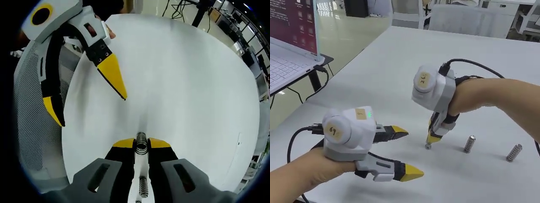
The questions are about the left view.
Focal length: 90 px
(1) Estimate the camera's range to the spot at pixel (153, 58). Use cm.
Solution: 18.5
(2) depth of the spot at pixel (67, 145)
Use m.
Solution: 0.139
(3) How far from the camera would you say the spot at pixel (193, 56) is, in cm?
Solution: 19.1
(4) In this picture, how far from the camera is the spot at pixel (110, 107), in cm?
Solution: 16.1
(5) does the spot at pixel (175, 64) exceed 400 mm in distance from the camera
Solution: no
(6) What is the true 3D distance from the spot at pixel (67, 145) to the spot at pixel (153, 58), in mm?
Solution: 287
